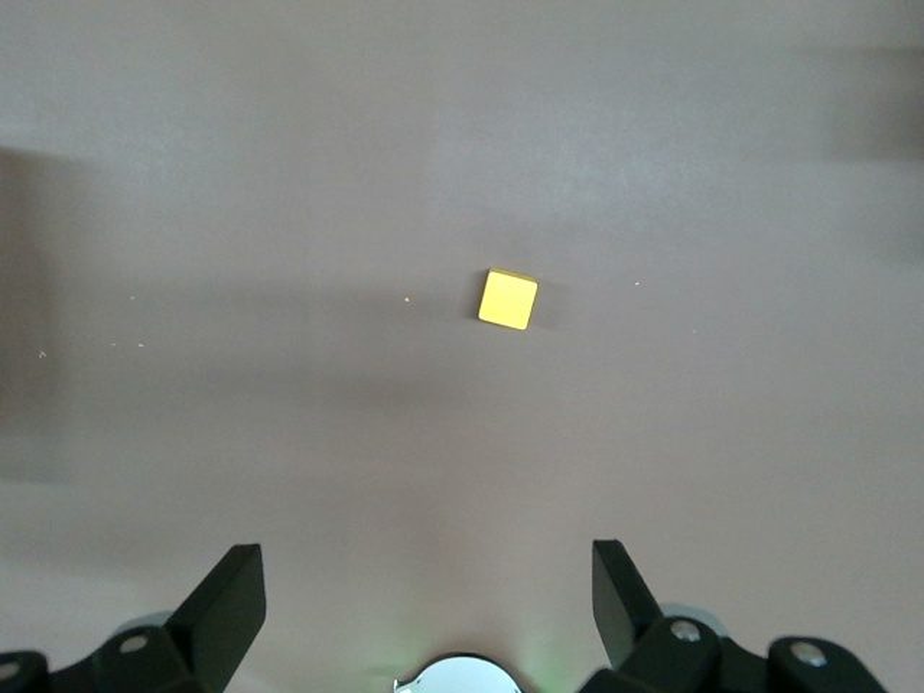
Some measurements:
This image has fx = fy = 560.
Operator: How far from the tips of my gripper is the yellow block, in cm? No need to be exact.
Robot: 42 centimeters
